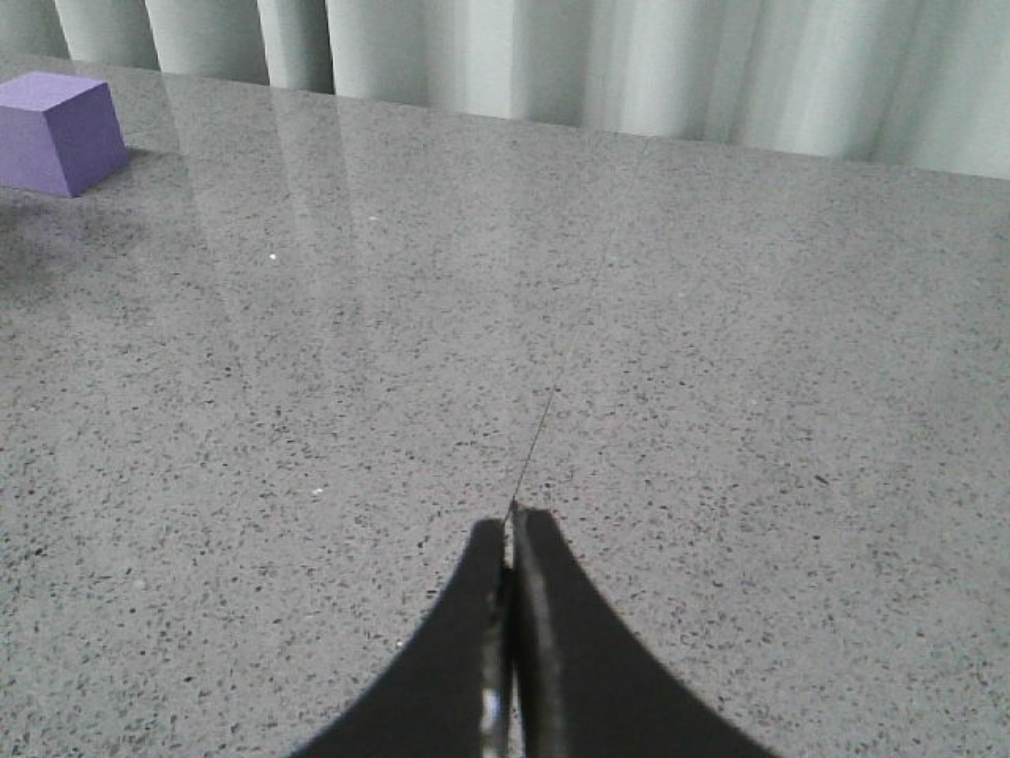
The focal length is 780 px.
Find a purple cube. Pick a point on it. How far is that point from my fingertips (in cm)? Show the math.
Where the fingertips would meet: at (519, 574), depth ≈ 11.7 cm
Purple cube: at (60, 138), depth ≈ 50.4 cm
Forward = object depth − fingertip depth = 50.4 − 11.7 = 38.7 cm
Right of the fingertips ≈ -28.5 cm
Down from the fingertips ≈ -17.5 cm
Total distance = √(forward² + right² + down²) = √(38.7² + (-28.5)² + (-17.5)²) = 51.1 cm
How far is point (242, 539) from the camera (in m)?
0.304
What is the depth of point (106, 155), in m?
0.546
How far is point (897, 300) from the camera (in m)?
0.448
